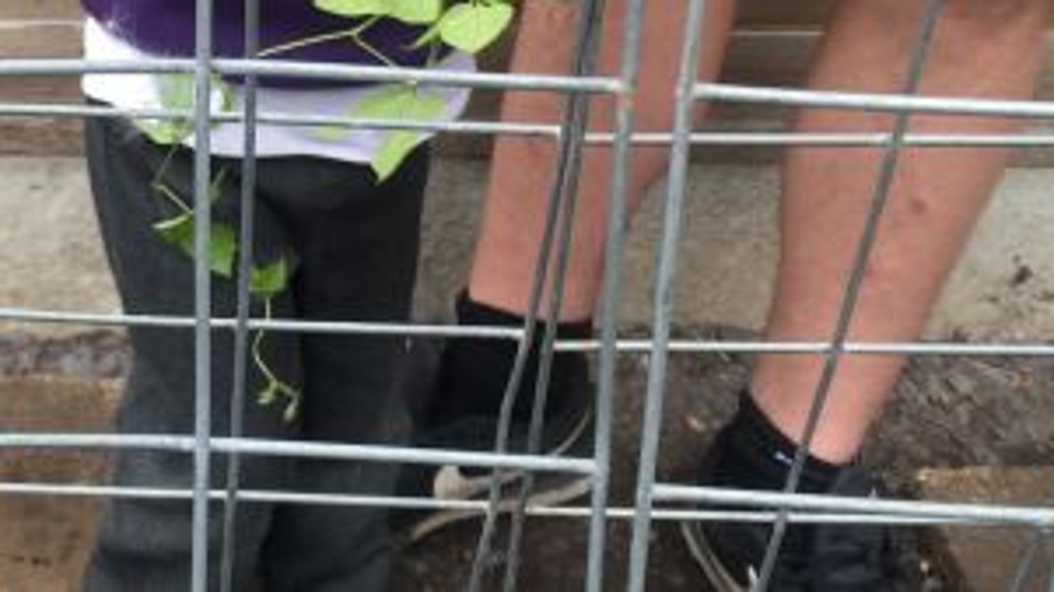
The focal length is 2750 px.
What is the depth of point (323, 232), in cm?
156.8
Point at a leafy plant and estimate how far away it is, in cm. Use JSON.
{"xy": [442, 15], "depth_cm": 120.9}
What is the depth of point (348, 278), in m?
1.605
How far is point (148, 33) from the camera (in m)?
1.499
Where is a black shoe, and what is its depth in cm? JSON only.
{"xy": [512, 481], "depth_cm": 183.8}
